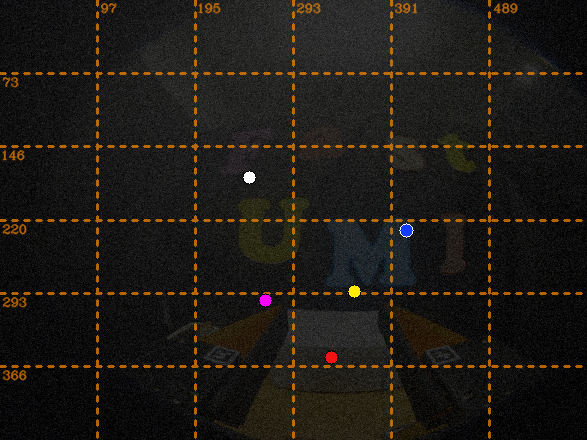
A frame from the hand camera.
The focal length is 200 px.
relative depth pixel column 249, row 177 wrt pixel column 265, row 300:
17.6 cm.
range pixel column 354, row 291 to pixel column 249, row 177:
72.8 cm.
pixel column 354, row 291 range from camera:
66.5 cm.
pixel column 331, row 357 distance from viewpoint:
36.7 cm.
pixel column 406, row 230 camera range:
66.7 cm.
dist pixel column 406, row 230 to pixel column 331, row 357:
57.5 cm.
